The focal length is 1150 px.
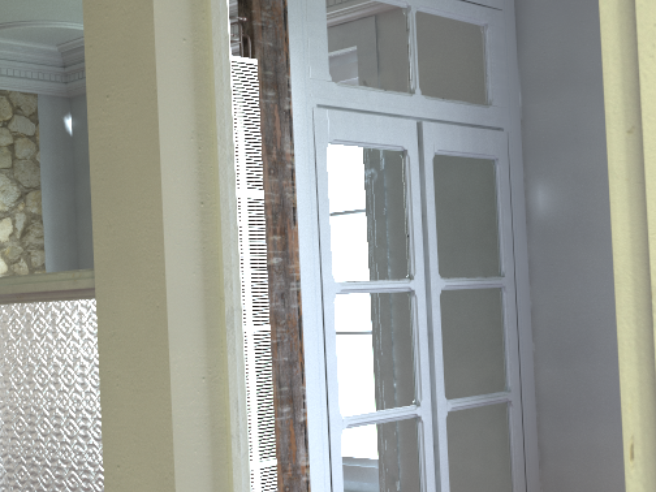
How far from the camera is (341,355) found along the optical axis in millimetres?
3686

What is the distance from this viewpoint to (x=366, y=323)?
3786mm

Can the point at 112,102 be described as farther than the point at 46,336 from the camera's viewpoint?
No

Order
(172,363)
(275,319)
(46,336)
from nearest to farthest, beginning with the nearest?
(172,363) → (46,336) → (275,319)

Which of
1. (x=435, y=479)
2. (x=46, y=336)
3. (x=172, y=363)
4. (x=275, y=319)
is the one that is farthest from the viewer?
(x=435, y=479)

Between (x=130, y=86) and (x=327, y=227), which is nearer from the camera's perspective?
(x=130, y=86)

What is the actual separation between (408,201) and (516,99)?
0.80 meters

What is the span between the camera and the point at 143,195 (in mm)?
1337

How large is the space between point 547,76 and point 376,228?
3.50ft

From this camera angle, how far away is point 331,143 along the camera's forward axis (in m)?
3.72

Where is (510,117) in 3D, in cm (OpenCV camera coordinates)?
(70, -49, 447)

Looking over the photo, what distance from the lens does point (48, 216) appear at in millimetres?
1637

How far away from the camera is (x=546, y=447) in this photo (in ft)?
14.6

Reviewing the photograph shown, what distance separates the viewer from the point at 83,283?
1.56 metres

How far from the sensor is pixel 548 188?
14.6 ft

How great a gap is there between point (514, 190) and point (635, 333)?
4013 mm

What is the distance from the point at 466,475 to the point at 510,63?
1584 millimetres

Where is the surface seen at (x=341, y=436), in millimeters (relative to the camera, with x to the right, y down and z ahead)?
(43, 608, 3661)

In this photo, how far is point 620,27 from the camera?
1.63 feet

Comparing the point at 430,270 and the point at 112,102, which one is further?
the point at 430,270

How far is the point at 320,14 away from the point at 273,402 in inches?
49.0

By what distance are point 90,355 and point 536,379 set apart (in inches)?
123

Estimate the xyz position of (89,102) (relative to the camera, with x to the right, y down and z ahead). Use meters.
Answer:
(-0.29, -0.18, 1.41)
